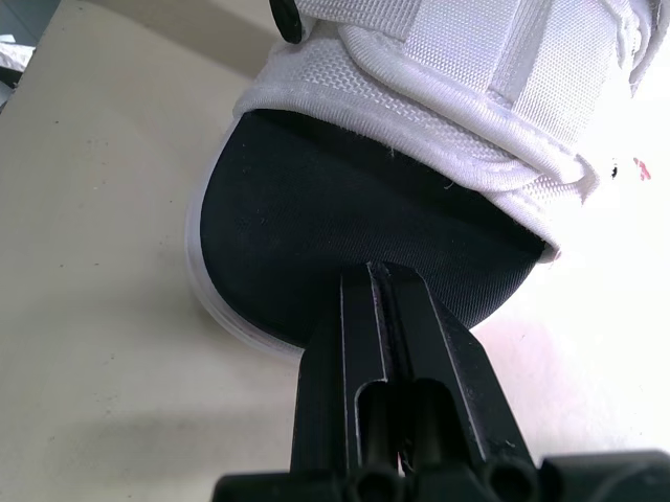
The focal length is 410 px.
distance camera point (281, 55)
The depth is 0.102m.
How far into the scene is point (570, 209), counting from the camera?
It's about 0.102m away.
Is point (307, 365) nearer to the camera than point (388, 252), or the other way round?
Point (307, 365) is the nearer one.
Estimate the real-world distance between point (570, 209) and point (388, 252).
About 0.047m, straight-line.
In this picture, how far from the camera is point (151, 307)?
It's roughly 0.114m from the lens.
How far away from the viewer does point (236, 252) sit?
About 0.097m from the camera.
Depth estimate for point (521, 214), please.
The camera is 0.098m from point (521, 214).
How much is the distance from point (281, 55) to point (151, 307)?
Estimated: 0.076m.
